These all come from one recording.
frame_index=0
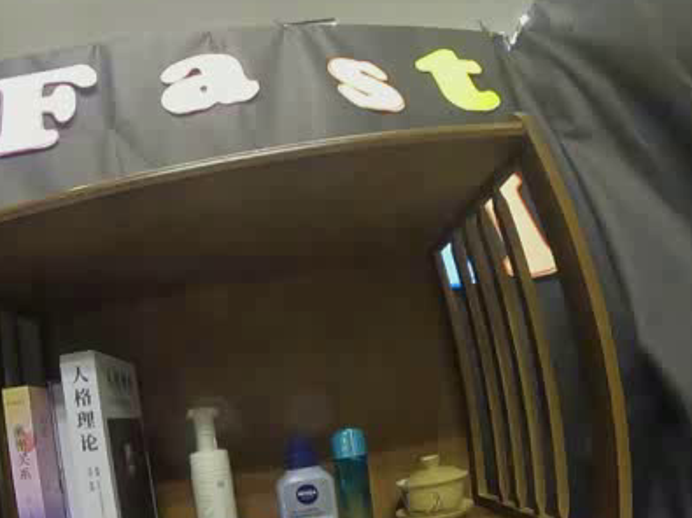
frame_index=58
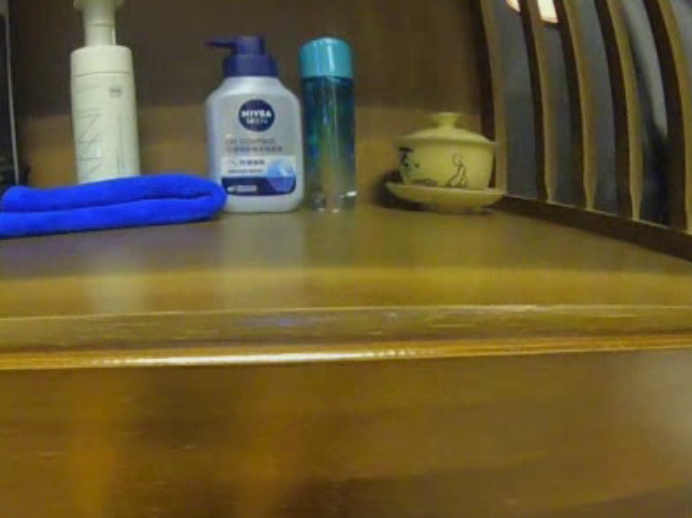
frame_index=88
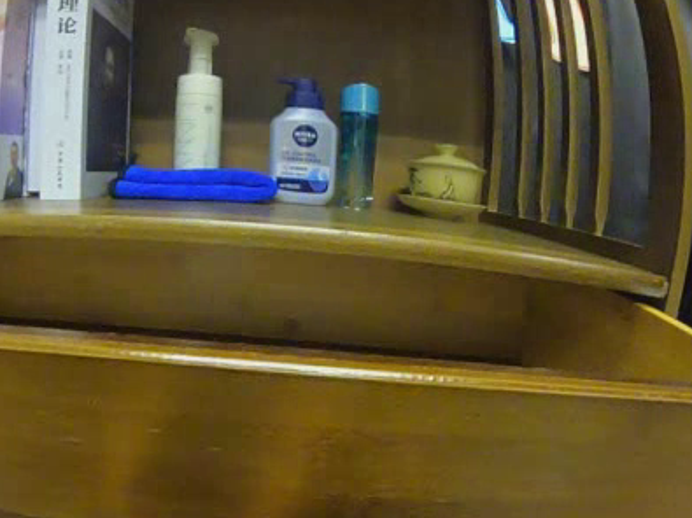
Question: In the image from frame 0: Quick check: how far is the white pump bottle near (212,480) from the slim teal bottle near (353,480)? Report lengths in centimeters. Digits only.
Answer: 16.3

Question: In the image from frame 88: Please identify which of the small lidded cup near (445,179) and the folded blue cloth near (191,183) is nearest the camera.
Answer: folded blue cloth

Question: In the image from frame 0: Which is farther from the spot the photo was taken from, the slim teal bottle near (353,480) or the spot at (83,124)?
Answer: spot at (83,124)

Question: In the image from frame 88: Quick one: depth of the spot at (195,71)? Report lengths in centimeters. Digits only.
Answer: 54.2

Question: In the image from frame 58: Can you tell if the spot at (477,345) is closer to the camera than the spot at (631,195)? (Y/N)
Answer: Y

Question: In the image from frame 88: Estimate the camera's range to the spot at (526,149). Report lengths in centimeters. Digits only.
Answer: 55.7

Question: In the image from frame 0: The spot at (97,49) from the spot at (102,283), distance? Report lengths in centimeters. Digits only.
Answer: 111.1

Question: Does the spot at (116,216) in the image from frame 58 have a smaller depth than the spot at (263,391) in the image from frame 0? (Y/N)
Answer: Y

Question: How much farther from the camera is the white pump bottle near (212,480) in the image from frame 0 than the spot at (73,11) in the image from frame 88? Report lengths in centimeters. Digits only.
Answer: 16.3

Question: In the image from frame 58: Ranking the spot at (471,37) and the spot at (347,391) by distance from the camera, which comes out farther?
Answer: spot at (471,37)

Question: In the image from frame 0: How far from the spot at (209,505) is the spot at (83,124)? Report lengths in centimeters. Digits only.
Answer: 110.6

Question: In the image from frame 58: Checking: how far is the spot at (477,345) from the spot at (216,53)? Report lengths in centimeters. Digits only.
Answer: 43.9

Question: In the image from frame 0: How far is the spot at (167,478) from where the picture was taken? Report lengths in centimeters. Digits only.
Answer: 66.6

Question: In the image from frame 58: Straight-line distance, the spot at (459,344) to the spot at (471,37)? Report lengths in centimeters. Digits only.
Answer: 49.8

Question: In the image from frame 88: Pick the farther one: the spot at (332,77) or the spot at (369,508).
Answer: spot at (332,77)

